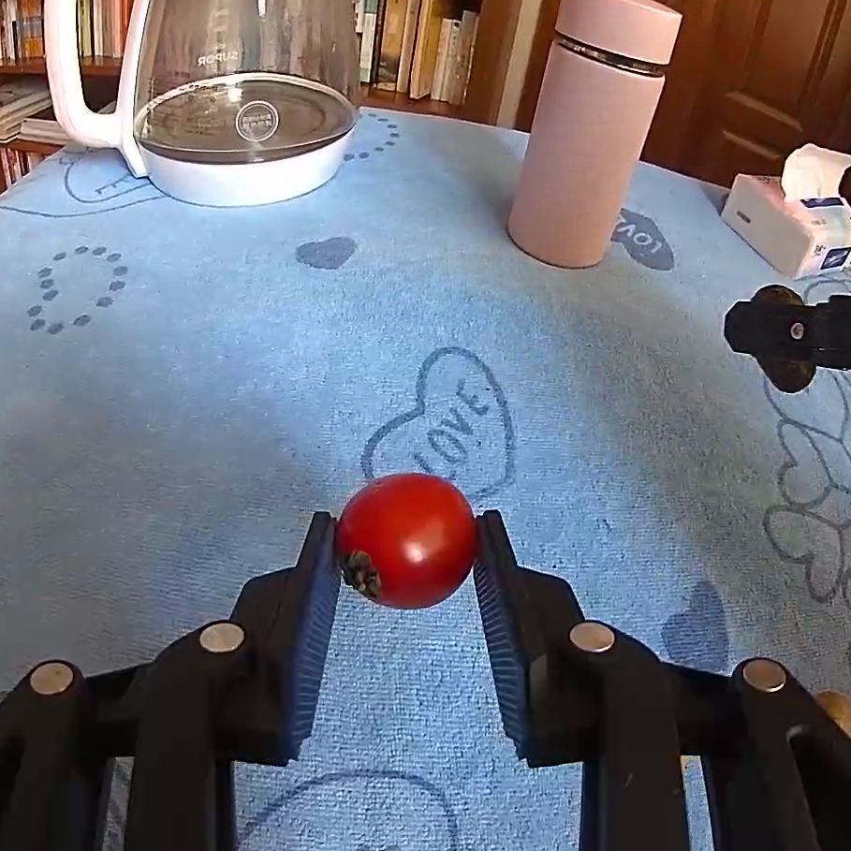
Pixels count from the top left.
Which one is closer to the lens, the blue patterned tablecloth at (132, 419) or the small red fruit, in this image? Answer: small red fruit
Width of the small red fruit please. Measure in cm. Answer: 2.8
